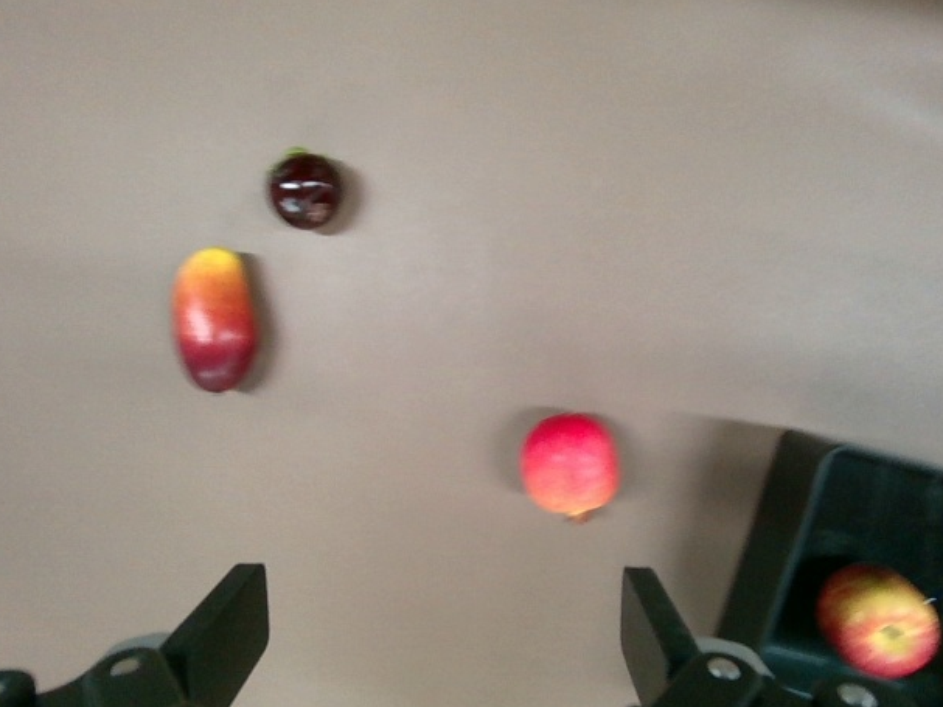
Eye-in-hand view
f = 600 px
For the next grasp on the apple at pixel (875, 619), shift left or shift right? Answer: To bring the tool in line with the apple at pixel (875, 619), nudge it right.
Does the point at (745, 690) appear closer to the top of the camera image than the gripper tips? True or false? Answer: False.
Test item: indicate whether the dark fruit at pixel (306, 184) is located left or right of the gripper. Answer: With the gripper as reference, the dark fruit at pixel (306, 184) sits to the left.
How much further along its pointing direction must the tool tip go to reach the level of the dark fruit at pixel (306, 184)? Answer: The approach-axis offset between the TCP and the dark fruit at pixel (306, 184) is 321mm.
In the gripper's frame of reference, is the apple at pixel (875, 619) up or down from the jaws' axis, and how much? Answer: The gripper's vertical error to the apple at pixel (875, 619), expressed in its own frame, is 140mm down.
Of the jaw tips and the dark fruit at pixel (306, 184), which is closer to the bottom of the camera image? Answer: The jaw tips are closer to the bottom edge than the dark fruit at pixel (306, 184).
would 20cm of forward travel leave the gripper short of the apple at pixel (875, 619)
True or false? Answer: True.
